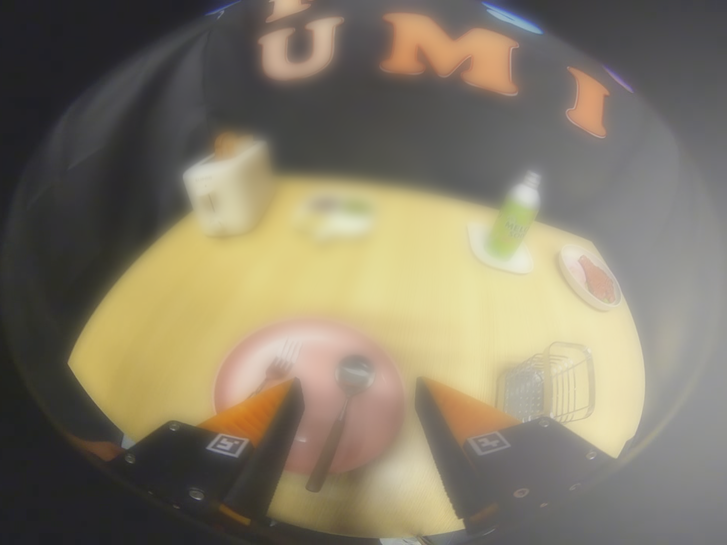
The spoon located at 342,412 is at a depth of 8.4 in.
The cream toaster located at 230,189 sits 14.1 in from the camera.
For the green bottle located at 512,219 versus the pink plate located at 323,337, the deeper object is the green bottle.
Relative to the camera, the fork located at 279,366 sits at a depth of 9.7 in.
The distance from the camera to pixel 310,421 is 8.1 in.
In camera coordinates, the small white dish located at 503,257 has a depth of 15.9 in.
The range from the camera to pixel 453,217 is 20.4 in.
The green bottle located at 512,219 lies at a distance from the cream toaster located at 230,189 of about 18.7 in.
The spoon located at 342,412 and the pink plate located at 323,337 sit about 4.1 in from each other.
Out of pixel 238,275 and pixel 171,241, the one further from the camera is pixel 171,241.
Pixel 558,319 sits 12.1 in from the camera.
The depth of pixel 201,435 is 2.3 in.
